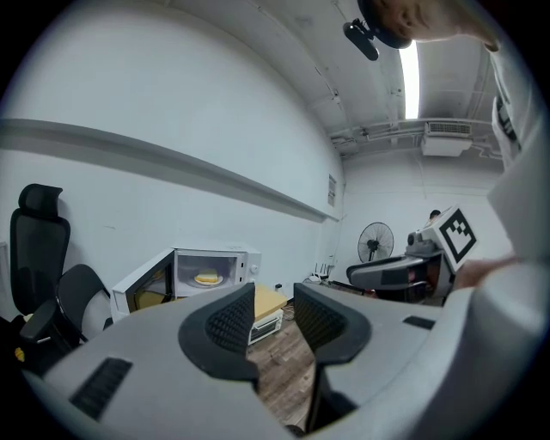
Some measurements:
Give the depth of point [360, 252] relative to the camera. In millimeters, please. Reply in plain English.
Looking through the camera, point [360, 252] is about 2409 mm away.
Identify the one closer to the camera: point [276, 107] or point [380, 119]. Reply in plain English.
Between point [276, 107] and point [380, 119], the lens is nearest to point [276, 107].
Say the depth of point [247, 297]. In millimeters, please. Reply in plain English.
By my estimate, point [247, 297] is 100 mm from the camera.
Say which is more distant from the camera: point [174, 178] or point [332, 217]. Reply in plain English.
Comparing how far point [174, 178] and point [332, 217] are from the camera, the farther is point [332, 217].
